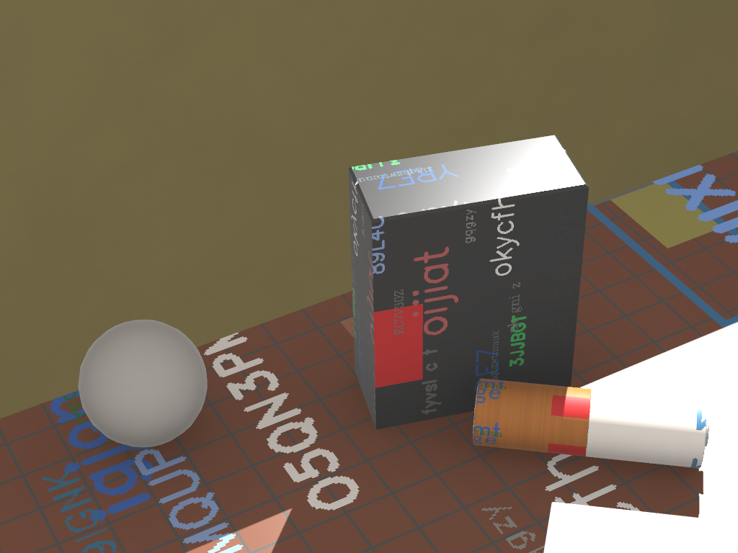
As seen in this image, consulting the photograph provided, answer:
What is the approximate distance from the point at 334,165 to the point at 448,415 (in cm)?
27.3

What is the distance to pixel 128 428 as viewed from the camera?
450 mm

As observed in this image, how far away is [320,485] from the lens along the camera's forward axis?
0.457 m

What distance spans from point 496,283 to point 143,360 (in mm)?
109

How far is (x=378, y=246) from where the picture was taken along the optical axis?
1.407ft

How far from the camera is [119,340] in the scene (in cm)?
45.2

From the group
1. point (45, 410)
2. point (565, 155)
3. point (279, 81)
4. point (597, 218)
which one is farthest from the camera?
point (279, 81)

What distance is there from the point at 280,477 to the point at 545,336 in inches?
3.70

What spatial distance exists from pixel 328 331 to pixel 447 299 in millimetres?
77

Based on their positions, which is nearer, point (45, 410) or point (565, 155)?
point (565, 155)

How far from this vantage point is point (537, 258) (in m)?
0.447

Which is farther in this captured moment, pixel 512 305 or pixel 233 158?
pixel 233 158

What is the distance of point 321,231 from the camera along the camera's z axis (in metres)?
0.750

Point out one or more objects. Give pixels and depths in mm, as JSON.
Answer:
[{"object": "battery", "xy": [591, 423], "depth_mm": 451}]

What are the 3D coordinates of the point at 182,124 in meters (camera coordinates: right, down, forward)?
(-0.084, -0.069, 0.671)

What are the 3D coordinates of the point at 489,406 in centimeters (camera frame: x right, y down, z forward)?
(3.7, 4.0, 45.6)

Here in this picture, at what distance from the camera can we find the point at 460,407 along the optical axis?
0.478 metres

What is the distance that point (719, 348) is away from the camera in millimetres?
503
